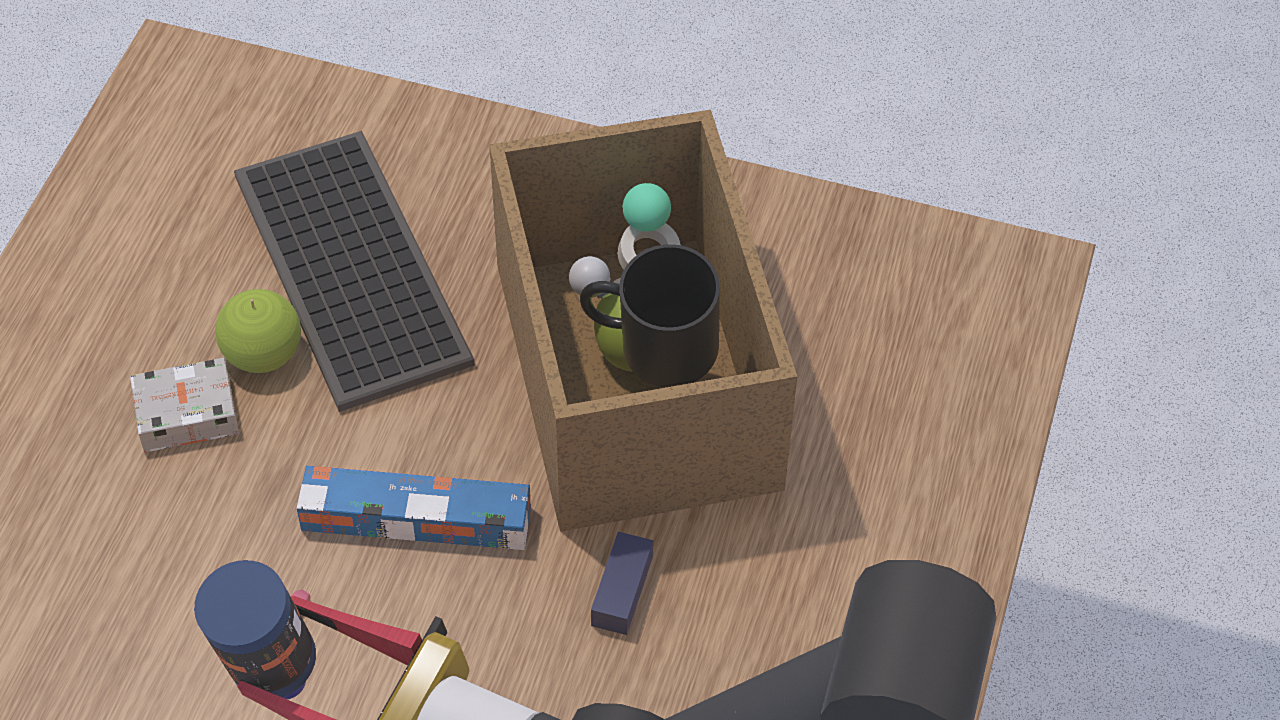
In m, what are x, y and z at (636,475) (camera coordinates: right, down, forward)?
(-0.003, 0.097, 1.911)

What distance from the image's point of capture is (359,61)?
3.16 metres

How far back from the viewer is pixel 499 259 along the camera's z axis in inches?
82.40

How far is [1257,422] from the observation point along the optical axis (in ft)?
9.21

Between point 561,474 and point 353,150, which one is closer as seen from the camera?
point 561,474

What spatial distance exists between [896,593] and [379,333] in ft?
2.65

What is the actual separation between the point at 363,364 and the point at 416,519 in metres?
0.19

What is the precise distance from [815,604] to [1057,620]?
2.636ft

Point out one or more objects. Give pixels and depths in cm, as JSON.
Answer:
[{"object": "bottle", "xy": [256, 627], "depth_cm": 154.2}, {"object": "ball", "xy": [588, 273], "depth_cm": 197.8}]

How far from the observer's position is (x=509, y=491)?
193.6 centimetres

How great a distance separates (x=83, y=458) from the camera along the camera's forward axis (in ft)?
6.55

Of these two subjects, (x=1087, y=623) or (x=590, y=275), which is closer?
(x=590, y=275)

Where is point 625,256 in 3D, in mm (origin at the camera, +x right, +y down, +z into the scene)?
(-13, -92, 2019)

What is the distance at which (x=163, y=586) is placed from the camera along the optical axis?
1920 millimetres

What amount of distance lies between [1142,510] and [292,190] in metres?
1.15

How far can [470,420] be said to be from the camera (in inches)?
79.69

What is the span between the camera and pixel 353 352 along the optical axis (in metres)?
2.05
